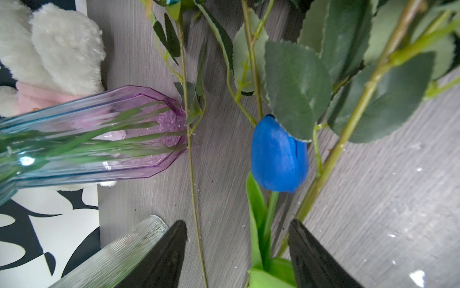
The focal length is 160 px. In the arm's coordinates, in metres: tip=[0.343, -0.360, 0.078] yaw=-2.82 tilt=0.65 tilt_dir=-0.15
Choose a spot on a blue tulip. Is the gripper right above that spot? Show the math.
Blue tulip: pixel (278, 153)
Where the gripper would land: (260, 199)
Error right in the picture ≈ 0.021 m
Error up in the picture ≈ 0.045 m
Picture right, in the arm's axes = (cos(yaw), sin(yaw)) = (cos(-2.82), sin(-2.82)) = (-0.949, -0.316)
Picture up, in the arm's axes = (-sin(yaw), cos(yaw)) = (0.316, -0.949)
Move = error right × picture right + error up × picture up = 0.021 × (-0.949, -0.316) + 0.045 × (0.316, -0.949) = (-0.006, -0.049) m
Target = tip + move = (0.343, -0.360) + (-0.006, -0.049) = (0.337, -0.409) m
Distance to move = √((-0.006)² + (-0.049)²) = 0.049 m
Lined up (within 0.02 m)? 0.049 ≥ 0.02, so no
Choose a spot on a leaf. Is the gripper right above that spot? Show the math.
Leaf: pixel (398, 95)
Where the gripper would land: (260, 199)
Error right in the picture ≈ 0.066 m
Error up in the picture ≈ 0.071 m
Picture right, in the arm's axes = (cos(yaw), sin(yaw)) = (cos(-2.82), sin(-2.82)) = (-0.949, -0.316)
Picture up, in the arm's axes = (-sin(yaw), cos(yaw)) = (0.316, -0.949)
Move = error right × picture right + error up × picture up = 0.066 × (-0.949, -0.316) + 0.071 × (0.316, -0.949) = (-0.040, -0.088) m
Target = tip + move = (0.343, -0.360) + (-0.040, -0.088) = (0.303, -0.448) m
Distance to move = √((-0.040)² + (-0.088)²) = 0.097 m
Lined up (within 0.02 m)? 0.097 ≥ 0.02, so no
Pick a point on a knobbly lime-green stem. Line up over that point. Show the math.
Knobbly lime-green stem: pixel (181, 38)
Where the gripper would land: (260, 199)
Error right in the picture ≈ -0.100 m
Error up in the picture ≈ 0.131 m
Picture right, in the arm's axes = (cos(yaw), sin(yaw)) = (cos(-2.82), sin(-2.82)) = (-0.949, -0.316)
Picture up, in the arm's axes = (-sin(yaw), cos(yaw)) = (0.316, -0.949)
Move = error right × picture right + error up × picture up = -0.100 × (-0.949, -0.316) + 0.131 × (0.316, -0.949) = (0.136, -0.093) m
Target = tip + move = (0.343, -0.360) + (0.136, -0.093) = (0.479, -0.453) m
Distance to move = √(0.136² + (-0.093)²) = 0.165 m
Already lined up (within 0.02 m)? 0.165 ≥ 0.02, so no
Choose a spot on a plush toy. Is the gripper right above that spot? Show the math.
Plush toy: pixel (51, 46)
Where the gripper would land: (260, 199)
Error right in the picture ≈ -0.255 m
Error up in the picture ≈ 0.133 m
Picture right, in the arm's axes = (cos(yaw), sin(yaw)) = (cos(-2.82), sin(-2.82)) = (-0.949, -0.316)
Picture up, in the arm's axes = (-sin(yaw), cos(yaw)) = (0.316, -0.949)
Move = error right × picture right + error up × picture up = -0.255 × (-0.949, -0.316) + 0.133 × (0.316, -0.949) = (0.284, -0.046) m
Target = tip + move = (0.343, -0.360) + (0.284, -0.046) = (0.627, -0.406) m
Distance to move = √(0.284² + (-0.046)²) = 0.288 m
Lined up (within 0.02 m)? 0.288 ≥ 0.02, so no
